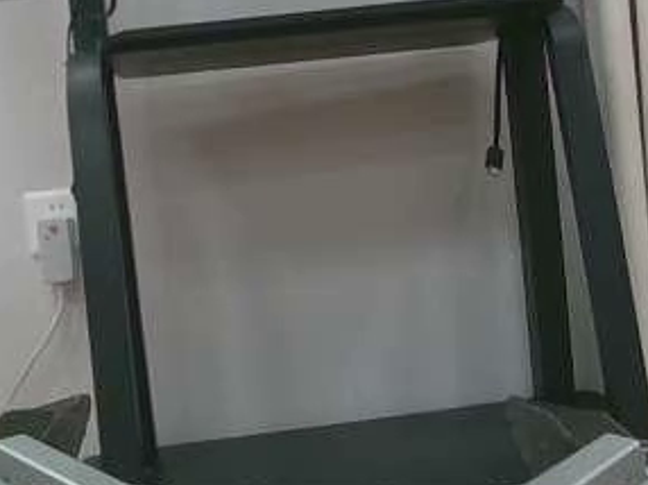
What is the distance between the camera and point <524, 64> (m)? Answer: 1.090 m
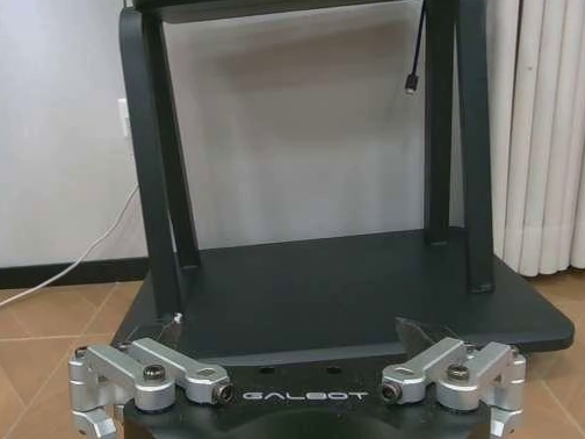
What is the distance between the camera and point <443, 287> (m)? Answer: 0.792 m
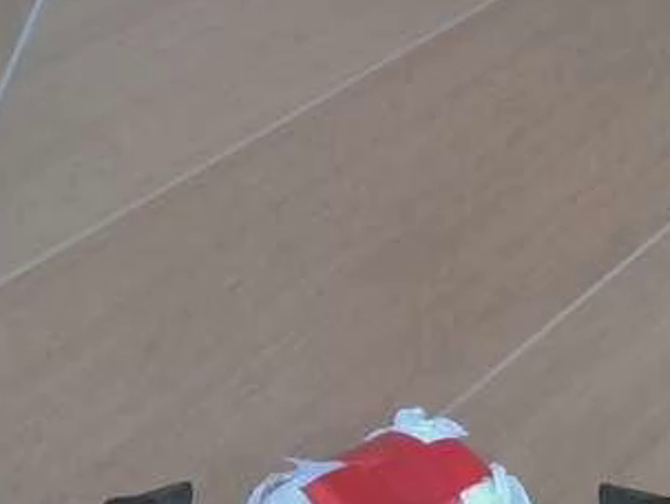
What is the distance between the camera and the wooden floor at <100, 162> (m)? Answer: 0.346 m
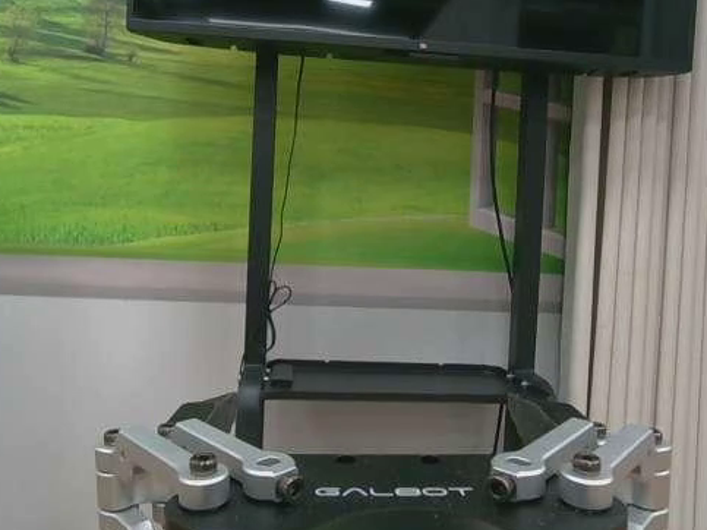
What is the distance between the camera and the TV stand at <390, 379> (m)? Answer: 1.005 m
